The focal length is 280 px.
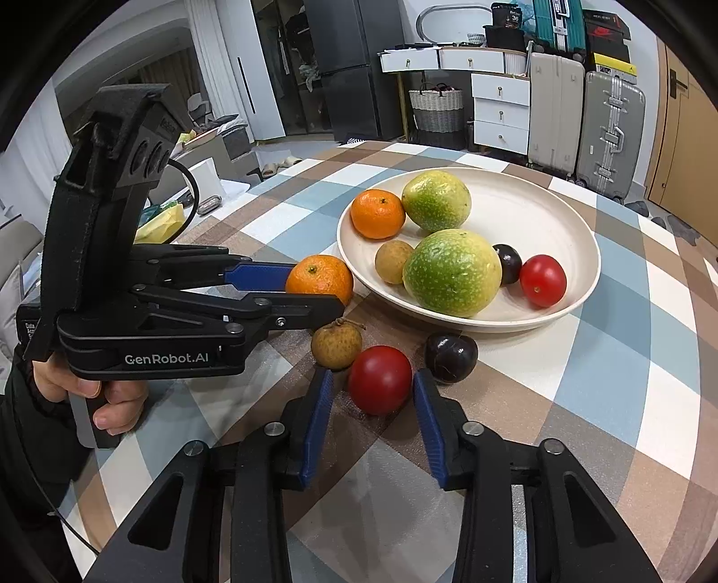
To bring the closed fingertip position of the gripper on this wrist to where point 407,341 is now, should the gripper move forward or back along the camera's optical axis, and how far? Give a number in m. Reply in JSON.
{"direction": "forward", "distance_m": 0.025}

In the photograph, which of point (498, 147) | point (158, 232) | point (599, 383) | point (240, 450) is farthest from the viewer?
point (498, 147)

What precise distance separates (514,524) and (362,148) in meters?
0.501

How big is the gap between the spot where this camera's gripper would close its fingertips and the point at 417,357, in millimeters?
31

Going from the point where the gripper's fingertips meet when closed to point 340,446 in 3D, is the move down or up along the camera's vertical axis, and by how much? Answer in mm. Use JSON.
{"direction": "down", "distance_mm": 28}

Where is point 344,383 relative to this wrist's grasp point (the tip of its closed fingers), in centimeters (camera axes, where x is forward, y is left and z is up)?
(1.3, 1.6, -0.2)

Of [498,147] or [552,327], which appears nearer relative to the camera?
[552,327]

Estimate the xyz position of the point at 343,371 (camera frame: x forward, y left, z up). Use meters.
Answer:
(0.147, 0.016, -0.033)

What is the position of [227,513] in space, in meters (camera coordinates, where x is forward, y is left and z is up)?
(0.100, 0.075, -0.106)

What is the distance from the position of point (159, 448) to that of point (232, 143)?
1812mm

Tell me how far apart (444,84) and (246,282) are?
2.132 m

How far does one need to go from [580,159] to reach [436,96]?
2.969ft

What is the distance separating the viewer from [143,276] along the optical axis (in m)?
0.115

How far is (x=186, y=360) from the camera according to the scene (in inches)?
3.20

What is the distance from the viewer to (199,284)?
150mm

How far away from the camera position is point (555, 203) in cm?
18.9

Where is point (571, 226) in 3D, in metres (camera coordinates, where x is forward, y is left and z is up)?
(0.175, -0.163, 0.069)

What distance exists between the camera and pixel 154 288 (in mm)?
96

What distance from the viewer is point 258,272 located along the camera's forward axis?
163 mm

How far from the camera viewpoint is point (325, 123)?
207.7 centimetres

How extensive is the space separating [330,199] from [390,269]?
16.9 cm

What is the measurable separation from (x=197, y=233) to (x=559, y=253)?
1.326 feet

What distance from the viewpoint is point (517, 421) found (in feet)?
0.371

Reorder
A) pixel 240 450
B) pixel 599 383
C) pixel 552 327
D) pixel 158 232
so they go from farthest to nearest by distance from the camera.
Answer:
1. pixel 158 232
2. pixel 552 327
3. pixel 599 383
4. pixel 240 450

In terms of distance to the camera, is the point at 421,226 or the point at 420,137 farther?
the point at 420,137

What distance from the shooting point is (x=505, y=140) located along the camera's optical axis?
1.242 metres

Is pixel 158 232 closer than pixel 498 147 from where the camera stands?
Yes
